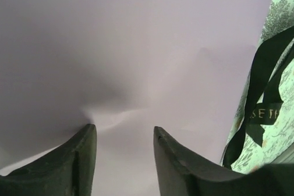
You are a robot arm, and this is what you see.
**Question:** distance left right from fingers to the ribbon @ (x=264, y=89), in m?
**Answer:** About 0.175 m to the right, I think.

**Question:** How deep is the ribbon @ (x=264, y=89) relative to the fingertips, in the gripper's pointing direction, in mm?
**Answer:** Approximately 114 mm.

